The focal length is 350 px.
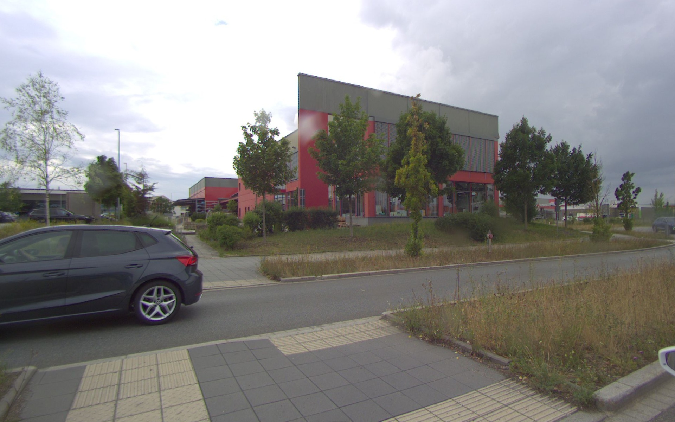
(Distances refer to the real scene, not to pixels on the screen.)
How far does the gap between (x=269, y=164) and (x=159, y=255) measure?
480 inches

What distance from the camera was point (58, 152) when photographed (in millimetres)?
13954

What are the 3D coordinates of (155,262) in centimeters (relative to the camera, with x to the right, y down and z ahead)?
(-268, 68, 504)

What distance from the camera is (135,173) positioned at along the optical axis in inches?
849

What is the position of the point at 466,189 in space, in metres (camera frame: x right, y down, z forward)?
(13.06, -2.43, 35.68)

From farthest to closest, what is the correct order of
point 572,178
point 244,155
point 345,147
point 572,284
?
point 572,178
point 345,147
point 244,155
point 572,284

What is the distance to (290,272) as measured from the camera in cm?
1000

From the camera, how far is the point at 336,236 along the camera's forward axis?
19.4m

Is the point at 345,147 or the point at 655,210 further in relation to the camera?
the point at 655,210

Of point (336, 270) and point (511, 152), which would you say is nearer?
point (336, 270)

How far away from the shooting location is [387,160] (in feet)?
69.8

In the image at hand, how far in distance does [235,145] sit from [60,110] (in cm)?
671

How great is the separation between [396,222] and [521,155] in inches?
458

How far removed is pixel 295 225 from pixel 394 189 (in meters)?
7.18

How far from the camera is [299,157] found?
26296 mm

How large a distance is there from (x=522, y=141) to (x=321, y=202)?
16.7 metres

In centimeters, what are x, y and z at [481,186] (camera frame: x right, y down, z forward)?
(1510, -272, 3689)

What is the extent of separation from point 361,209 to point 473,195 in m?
17.7

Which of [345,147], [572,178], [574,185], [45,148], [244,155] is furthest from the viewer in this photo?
[574,185]

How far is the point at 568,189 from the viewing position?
106ft

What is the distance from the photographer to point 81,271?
460 centimetres

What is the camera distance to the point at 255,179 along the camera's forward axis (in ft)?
54.9

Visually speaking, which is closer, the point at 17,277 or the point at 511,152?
the point at 17,277
